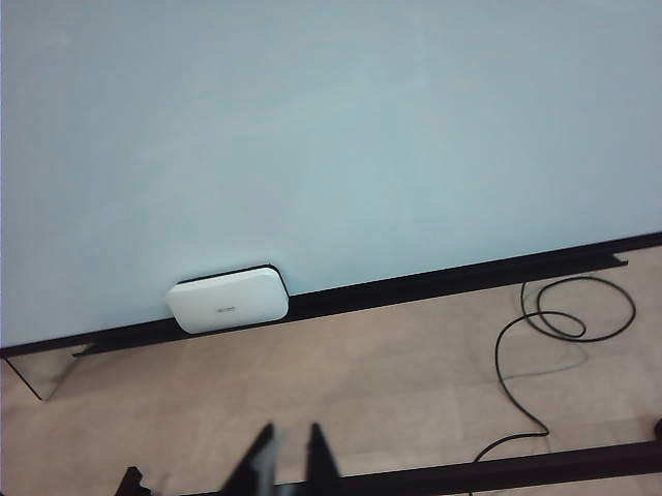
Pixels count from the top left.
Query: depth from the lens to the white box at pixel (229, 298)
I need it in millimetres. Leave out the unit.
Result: 503
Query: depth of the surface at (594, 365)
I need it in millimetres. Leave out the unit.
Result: 1150
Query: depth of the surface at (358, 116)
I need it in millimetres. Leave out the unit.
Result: 416
